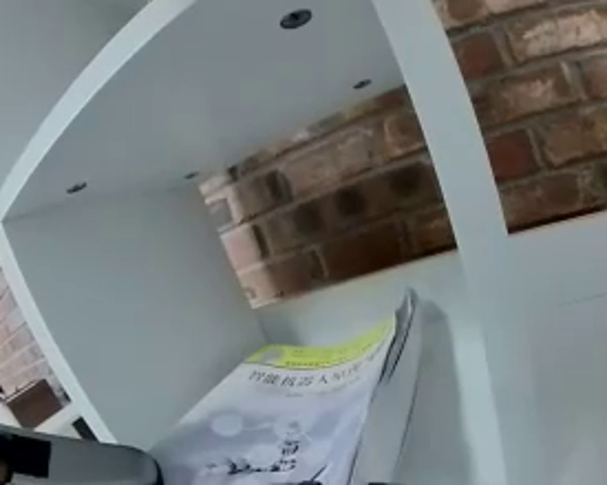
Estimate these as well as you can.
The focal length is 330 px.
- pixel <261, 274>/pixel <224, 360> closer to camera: pixel <224, 360>
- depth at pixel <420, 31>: 9 cm
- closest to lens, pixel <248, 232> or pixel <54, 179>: pixel <54, 179>
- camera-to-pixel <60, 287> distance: 22 cm
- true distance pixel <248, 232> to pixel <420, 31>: 42 cm
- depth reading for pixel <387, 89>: 29 cm
